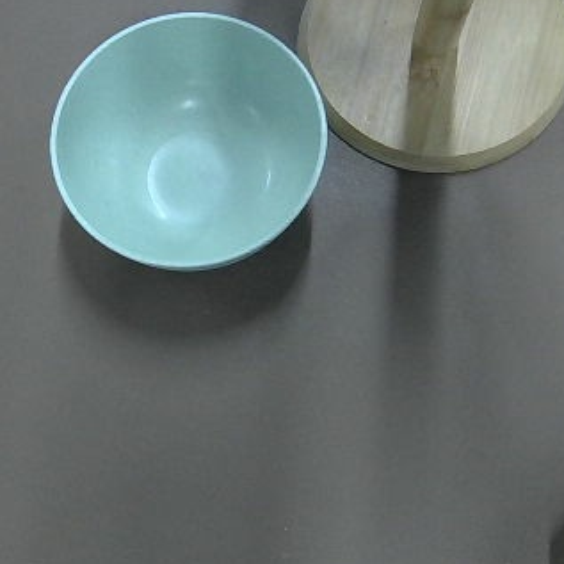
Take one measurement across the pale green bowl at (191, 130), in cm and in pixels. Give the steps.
Physical size ≈ 12.9 cm
Opposite edges: (130, 256), (246, 24)
Size in pixels = √((246 − 130)² + (256 − 24)²) = 259 px
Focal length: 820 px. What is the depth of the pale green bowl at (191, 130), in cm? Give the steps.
Depth = focal length × physical size ÷ size in pixels = 820 × 12.9 ÷ 259 = 40.8 cm
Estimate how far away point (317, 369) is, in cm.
41.7
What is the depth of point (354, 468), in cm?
40.3
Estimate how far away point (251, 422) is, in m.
0.412
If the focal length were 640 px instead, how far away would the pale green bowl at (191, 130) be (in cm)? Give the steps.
Depth = focal length × physical size ÷ size in pixels = 640 × 12.9 ÷ 259 = 31.9 cm
